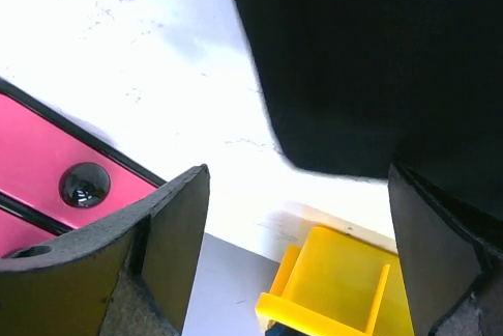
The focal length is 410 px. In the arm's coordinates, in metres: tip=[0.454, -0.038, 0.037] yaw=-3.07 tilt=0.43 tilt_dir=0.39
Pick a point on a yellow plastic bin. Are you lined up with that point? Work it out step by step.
Yellow plastic bin: at (338, 292)
Where the gripper would land: (318, 126)
Offset right in the image ≈ 0.030 m
Offset up in the image ≈ -0.113 m
Image right, in the arm's axes = (cos(yaw), sin(yaw)) = (cos(-3.07), sin(-3.07)) = (-0.997, -0.072)
Image up, in the arm's axes = (-sin(yaw), cos(yaw)) = (0.072, -0.997)
Move = offset right · image right + offset up · image up = 0.030 · (-0.997, -0.072) + (-0.113) · (0.072, -0.997) = (-0.038, 0.111) m
Target = tip + move = (0.454, -0.038) + (-0.038, 0.111) = (0.416, 0.073) m
Distance to move = √((-0.038)² + 0.111²) = 0.117 m
Lined up (within 0.02 m)? 0.117 ≥ 0.02, so no
